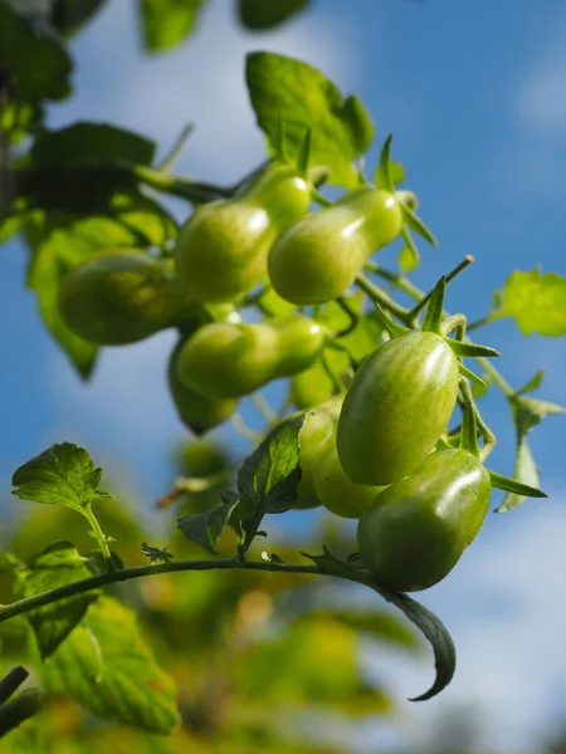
[request] Judging by depth only, is the surface at (527, 298) nearer to the viewer than the plant stem at (478, 421)?
[reply] No
[request] Tell me the distance from the viewpoint to the green tomato at (398, 407). No need to be exact. Use a full sentence.
[reply] The green tomato at (398, 407) is at a depth of 0.36 metres.
[request] Between the green leaf at (409, 611) and the sunlit leaf at (113, 670), which is nearer the lens? Use a full sentence.
[reply] Out of the sunlit leaf at (113, 670) and the green leaf at (409, 611), closest to the camera is the green leaf.
[request] How far back from the lens is the surface at (349, 248)? No need to be exact. Use a full sentence.
[reply] The distance from the camera to the surface at (349, 248) is 0.43 metres.
